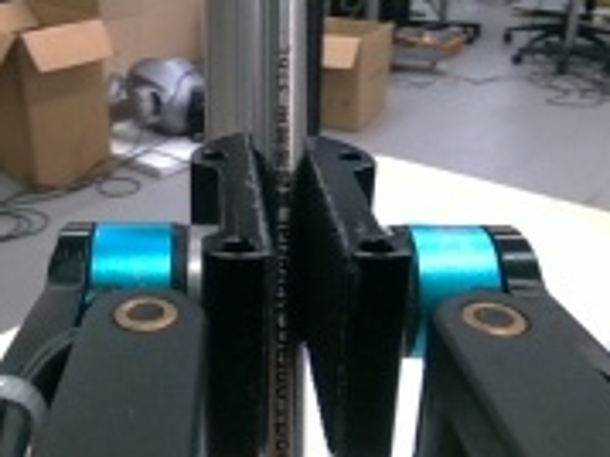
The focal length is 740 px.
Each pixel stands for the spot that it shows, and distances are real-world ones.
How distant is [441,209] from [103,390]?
0.71 metres

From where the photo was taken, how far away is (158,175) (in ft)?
7.74

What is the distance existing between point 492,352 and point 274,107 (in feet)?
0.16

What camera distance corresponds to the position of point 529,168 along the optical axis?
8.751 ft

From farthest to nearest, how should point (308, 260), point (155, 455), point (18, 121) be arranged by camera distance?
point (18, 121) → point (308, 260) → point (155, 455)

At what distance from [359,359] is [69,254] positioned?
0.04 m

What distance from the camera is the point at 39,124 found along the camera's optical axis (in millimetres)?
2120

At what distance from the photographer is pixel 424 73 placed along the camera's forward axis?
384.3cm

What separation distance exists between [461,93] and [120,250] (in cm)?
356.1

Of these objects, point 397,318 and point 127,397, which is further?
point 397,318

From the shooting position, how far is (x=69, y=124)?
220.3 cm

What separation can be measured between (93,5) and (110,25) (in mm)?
641

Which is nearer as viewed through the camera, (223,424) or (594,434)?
(594,434)

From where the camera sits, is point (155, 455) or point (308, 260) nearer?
point (155, 455)

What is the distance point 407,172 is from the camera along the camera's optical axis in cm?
84.6

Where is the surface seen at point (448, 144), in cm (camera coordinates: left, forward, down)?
(-52.5, 285.1, -31.7)

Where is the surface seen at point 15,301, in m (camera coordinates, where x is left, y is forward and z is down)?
(0.675, 1.672, 0.173)

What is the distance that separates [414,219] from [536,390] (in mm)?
661

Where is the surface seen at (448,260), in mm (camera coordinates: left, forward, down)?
(-16, 86, 3)

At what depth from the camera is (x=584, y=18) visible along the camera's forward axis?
14.262 feet

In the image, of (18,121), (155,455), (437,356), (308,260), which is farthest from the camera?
(18,121)

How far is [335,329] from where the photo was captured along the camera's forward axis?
0.285 ft

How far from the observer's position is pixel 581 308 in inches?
23.21
